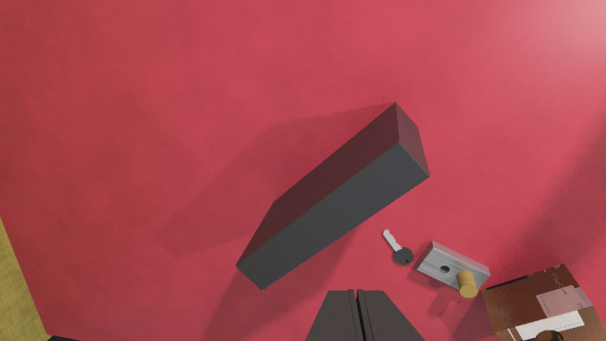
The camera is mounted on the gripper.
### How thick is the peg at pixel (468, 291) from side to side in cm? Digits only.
1.6

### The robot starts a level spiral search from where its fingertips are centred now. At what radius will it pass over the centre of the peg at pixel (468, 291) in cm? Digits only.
20.2

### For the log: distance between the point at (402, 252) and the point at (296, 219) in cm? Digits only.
17.3

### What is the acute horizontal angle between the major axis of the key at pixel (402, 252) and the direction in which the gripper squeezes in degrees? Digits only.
53

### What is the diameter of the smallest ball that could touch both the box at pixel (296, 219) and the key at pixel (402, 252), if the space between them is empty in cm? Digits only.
6.8

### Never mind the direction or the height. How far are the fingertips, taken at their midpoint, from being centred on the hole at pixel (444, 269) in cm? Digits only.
18.6

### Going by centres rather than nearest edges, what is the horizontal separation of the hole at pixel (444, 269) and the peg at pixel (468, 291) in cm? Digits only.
2.2

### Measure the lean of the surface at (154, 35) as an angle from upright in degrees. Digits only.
90

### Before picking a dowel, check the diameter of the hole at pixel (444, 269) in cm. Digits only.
1.0

